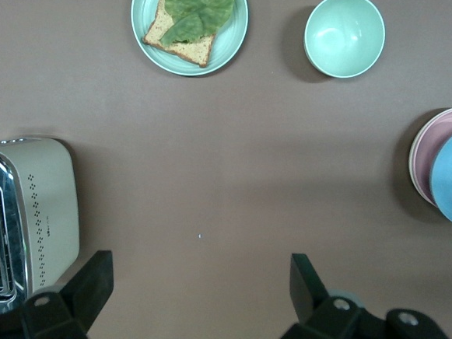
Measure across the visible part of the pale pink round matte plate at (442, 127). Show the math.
Real size: about 15.5 cm
Edge pixels: (417, 190), (449, 109)
Apparent size = sqrt((449 - 417)^2 + (190 - 109)^2) = 87 px
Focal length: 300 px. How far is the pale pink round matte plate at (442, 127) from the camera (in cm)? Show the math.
Depth = focal length * real size / apparent size = 300 * 15.5 / 87 = 53.4 cm
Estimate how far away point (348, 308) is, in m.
0.103
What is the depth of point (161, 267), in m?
0.591
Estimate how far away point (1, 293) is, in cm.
42.2
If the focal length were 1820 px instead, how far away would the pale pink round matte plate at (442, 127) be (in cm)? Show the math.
Depth = focal length * real size / apparent size = 1820 * 15.5 / 87 = 324.3 cm
